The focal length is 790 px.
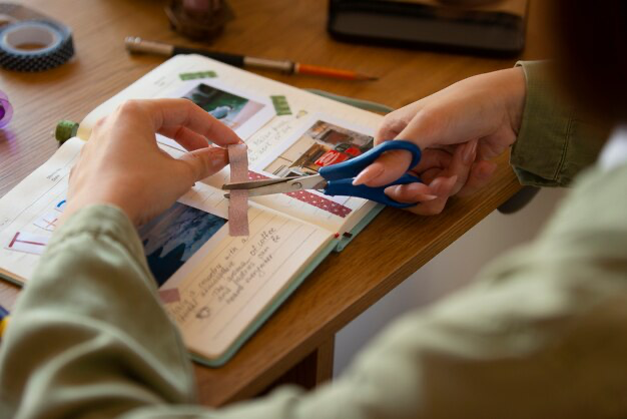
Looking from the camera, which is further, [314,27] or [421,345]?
[314,27]

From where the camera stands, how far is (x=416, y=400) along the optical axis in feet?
1.38

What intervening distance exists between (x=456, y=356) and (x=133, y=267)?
11.8 inches

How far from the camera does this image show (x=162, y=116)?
2.60 feet

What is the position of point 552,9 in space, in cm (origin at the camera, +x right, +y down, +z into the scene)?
(16, -13, 52)

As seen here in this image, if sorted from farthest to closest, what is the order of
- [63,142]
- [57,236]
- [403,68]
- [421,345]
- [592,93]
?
1. [403,68]
2. [63,142]
3. [57,236]
4. [592,93]
5. [421,345]

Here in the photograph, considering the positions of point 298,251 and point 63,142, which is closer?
point 298,251

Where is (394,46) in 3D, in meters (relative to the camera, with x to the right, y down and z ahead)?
(0.11, -0.22, 1.08)

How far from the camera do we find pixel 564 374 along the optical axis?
1.37ft

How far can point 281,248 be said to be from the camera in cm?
74

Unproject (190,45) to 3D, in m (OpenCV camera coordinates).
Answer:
(-0.16, -0.22, 1.06)

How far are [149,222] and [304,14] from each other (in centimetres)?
51

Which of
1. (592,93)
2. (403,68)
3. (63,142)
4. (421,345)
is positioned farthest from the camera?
(403,68)

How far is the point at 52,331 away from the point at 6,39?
0.59 m

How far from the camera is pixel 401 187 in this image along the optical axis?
80cm

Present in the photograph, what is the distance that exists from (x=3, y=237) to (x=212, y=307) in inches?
8.7

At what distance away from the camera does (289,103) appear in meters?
0.94

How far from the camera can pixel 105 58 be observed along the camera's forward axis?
1026 millimetres

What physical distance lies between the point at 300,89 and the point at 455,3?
296 mm

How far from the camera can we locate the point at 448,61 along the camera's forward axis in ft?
3.47

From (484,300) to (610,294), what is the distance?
7 cm

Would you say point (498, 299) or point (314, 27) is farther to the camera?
point (314, 27)

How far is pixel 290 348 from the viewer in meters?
0.67
